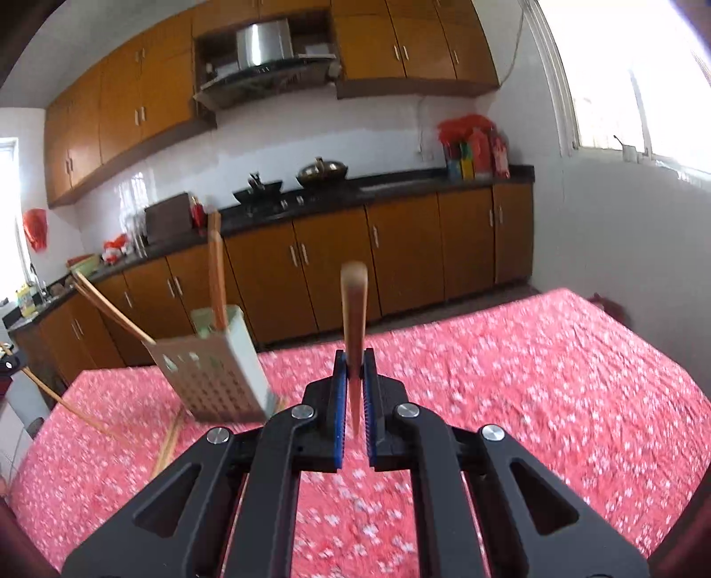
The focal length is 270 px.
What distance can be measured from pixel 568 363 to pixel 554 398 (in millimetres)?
82

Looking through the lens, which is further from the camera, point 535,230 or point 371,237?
point 535,230

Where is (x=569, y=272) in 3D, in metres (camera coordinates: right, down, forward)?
(1.334, -0.101, 1.327)

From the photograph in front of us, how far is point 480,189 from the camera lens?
1406mm

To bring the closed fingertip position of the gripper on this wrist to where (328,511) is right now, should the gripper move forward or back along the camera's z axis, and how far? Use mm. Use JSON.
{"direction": "forward", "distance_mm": 63}

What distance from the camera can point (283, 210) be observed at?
4.545 ft

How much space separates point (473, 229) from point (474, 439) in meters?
1.626

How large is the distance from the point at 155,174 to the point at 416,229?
1.921 metres

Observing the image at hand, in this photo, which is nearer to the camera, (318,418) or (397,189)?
(318,418)

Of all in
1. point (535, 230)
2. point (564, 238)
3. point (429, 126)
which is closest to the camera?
point (564, 238)

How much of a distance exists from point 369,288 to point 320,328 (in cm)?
36.8

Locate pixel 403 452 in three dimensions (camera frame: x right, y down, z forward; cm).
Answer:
(1.3, 4.4, 6.4)

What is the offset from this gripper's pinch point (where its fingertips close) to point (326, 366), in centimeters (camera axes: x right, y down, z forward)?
(-4.4, 8.0, 27.2)

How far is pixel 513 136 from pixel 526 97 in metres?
0.336

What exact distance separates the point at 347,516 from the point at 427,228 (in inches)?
56.44

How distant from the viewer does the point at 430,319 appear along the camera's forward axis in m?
1.589

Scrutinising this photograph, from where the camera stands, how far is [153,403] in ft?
1.124

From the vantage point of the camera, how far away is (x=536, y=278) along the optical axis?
1661 millimetres

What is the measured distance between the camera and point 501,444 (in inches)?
2.19

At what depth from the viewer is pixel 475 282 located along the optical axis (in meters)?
1.636

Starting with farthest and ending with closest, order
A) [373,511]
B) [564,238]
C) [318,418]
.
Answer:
[564,238] → [373,511] → [318,418]

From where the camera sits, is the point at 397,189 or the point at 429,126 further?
the point at 429,126

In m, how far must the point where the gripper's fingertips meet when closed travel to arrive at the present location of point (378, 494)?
0.175

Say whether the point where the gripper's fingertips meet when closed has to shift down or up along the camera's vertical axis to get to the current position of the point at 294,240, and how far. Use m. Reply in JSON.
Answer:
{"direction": "up", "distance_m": 0.283}

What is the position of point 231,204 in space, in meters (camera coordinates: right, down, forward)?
(-0.870, -0.597, 1.735)

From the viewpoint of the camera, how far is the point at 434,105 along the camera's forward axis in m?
1.687

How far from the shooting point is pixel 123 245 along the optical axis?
61.44 inches
